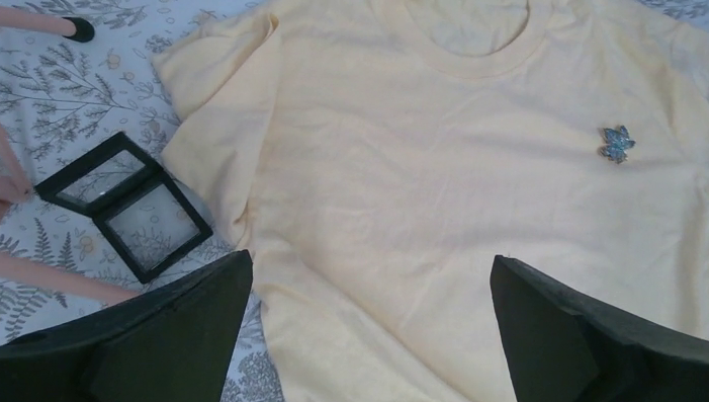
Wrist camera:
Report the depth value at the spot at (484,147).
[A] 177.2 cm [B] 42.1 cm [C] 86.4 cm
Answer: B
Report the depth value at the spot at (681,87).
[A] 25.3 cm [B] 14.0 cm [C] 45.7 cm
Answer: C
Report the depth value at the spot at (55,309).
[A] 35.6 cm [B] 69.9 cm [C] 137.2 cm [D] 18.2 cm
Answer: A
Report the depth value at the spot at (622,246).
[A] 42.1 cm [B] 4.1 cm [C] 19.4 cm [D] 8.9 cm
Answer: A
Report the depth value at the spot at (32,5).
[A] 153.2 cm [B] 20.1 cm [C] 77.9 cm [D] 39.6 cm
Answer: D
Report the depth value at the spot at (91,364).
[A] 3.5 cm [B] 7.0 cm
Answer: B
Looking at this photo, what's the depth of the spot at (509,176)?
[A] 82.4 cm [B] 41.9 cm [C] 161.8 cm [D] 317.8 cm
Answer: B
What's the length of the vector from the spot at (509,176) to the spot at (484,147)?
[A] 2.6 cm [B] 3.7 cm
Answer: B
